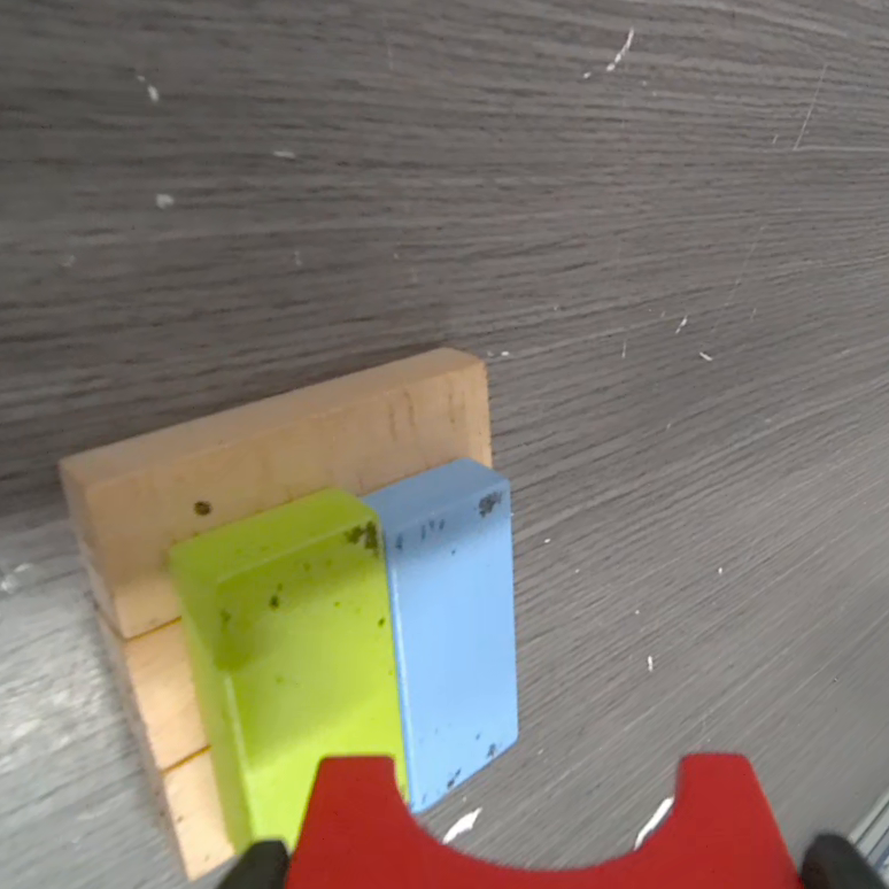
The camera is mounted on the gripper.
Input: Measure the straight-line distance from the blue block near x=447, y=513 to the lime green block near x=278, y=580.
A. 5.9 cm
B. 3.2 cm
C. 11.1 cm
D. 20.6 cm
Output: B
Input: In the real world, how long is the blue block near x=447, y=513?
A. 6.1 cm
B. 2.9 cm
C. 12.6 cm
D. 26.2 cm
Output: A
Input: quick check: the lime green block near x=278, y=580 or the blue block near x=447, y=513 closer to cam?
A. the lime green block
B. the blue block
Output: A
